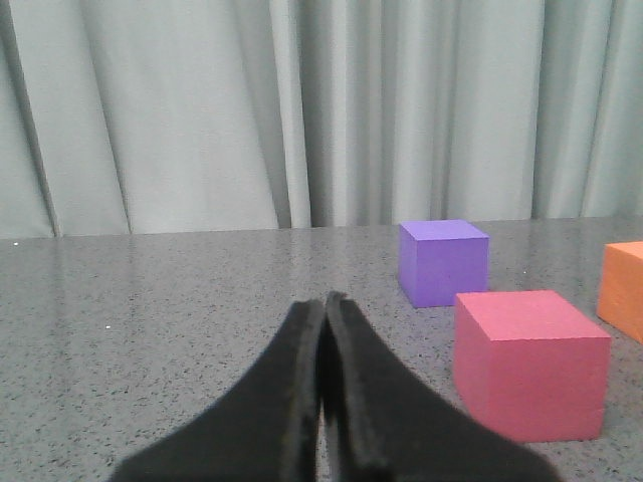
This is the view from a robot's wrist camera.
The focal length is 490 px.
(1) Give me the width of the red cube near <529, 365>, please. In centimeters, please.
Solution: 8.4 cm
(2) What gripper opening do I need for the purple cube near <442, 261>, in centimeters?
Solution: 7.8 cm
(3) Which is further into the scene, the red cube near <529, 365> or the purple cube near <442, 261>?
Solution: The purple cube
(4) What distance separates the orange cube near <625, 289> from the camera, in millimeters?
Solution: 362 mm
